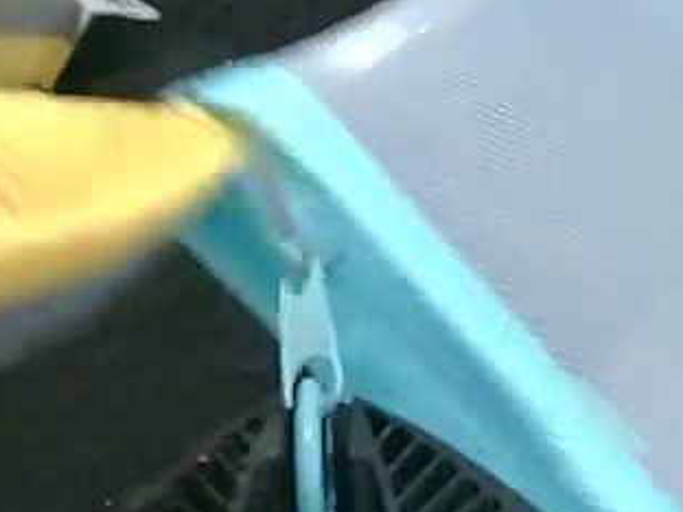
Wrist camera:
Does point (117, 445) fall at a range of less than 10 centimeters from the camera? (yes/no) no
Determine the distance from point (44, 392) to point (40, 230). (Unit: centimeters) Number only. 15.2
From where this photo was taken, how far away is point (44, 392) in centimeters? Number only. 24.0
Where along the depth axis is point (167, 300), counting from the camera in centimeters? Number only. 25.6
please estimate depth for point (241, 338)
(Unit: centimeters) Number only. 25.3
